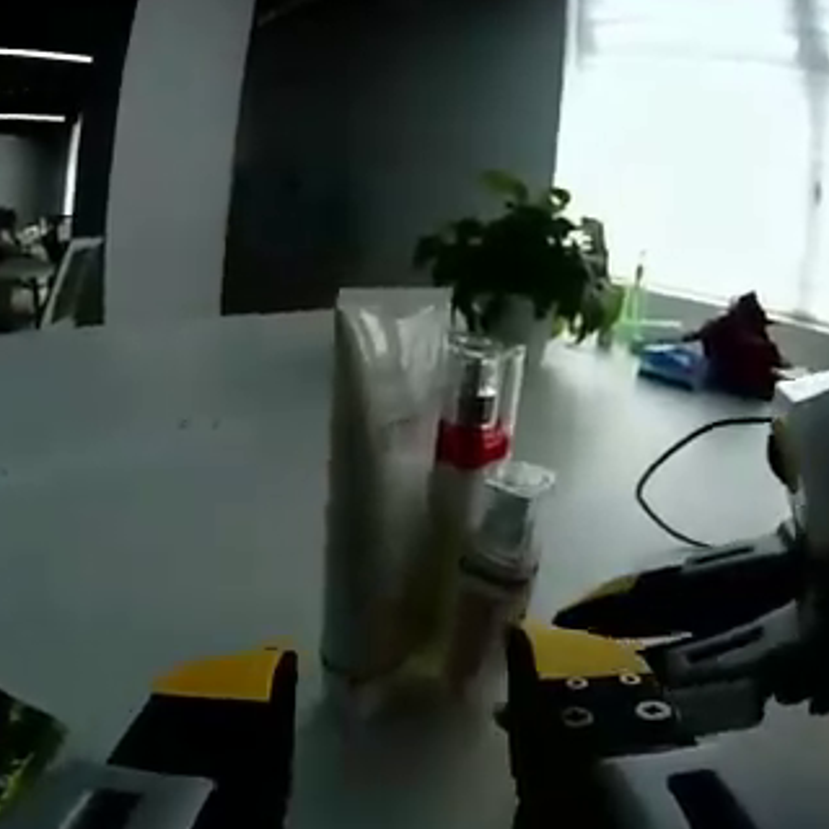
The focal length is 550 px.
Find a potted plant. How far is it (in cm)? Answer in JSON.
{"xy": [522, 270], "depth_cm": 91.1}
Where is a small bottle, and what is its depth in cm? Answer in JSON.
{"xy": [498, 563], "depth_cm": 20.3}
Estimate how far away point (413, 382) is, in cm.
18.8
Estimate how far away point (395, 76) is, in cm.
279.6
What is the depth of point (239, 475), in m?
0.447
